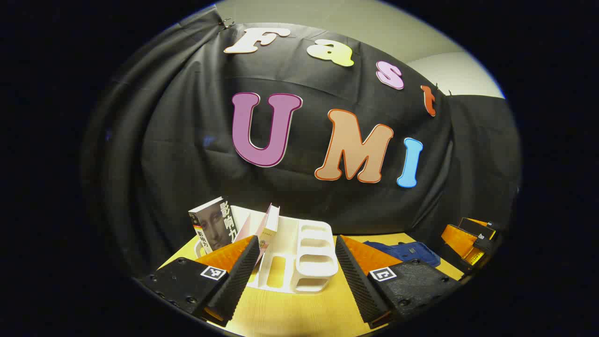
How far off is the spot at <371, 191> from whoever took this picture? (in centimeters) Approximately 64.2cm.
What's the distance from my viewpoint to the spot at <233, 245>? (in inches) Approximately 4.1in.
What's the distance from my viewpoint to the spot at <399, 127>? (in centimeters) Approximately 56.4cm.
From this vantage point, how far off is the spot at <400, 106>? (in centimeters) Approximately 54.3cm.
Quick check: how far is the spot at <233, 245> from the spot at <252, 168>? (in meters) Approximately 0.493m.
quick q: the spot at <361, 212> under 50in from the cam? Yep.
